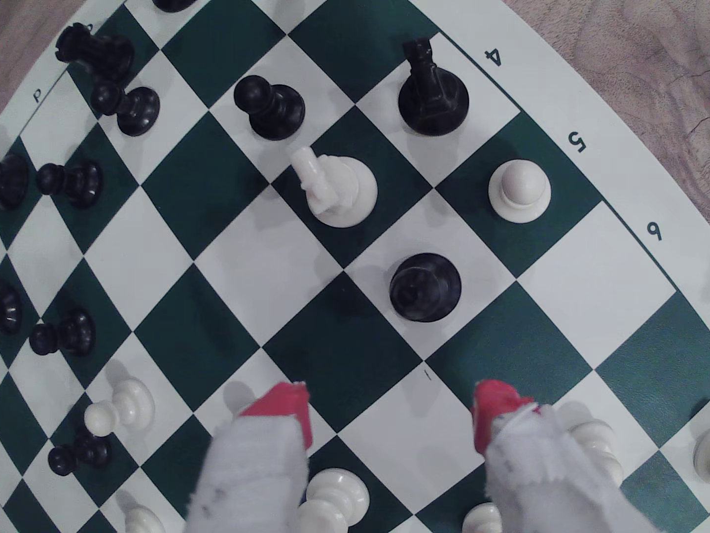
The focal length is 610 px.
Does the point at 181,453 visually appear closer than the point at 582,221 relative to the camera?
No

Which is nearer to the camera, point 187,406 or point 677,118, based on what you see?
point 677,118

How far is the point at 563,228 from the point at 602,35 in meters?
0.067

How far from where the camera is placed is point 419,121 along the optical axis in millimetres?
178

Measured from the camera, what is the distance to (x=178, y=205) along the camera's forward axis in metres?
0.201

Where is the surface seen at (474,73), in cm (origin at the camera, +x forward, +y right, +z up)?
(18.0, 3.6, 6.1)

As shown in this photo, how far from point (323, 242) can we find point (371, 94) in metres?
0.049

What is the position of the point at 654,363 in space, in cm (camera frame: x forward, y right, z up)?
(16.8, 9.2, -3.0)

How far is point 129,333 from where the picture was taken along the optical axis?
8.12 inches

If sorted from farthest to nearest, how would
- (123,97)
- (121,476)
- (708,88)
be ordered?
(121,476)
(123,97)
(708,88)

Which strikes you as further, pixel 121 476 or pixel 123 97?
pixel 121 476

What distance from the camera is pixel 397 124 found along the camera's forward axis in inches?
7.29

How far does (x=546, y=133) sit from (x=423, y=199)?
43 millimetres

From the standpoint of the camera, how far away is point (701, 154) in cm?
16.6

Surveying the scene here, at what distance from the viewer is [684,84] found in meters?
0.167

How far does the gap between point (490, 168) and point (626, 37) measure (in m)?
0.067

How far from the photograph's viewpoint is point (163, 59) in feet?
0.671

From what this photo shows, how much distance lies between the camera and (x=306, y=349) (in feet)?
0.628

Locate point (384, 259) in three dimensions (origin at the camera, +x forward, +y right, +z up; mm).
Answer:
(186, 9, 2)

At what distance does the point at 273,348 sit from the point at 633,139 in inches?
5.21

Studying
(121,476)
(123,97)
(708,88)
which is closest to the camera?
(708,88)

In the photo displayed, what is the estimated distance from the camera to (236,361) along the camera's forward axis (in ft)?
0.645

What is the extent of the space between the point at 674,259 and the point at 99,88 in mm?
195
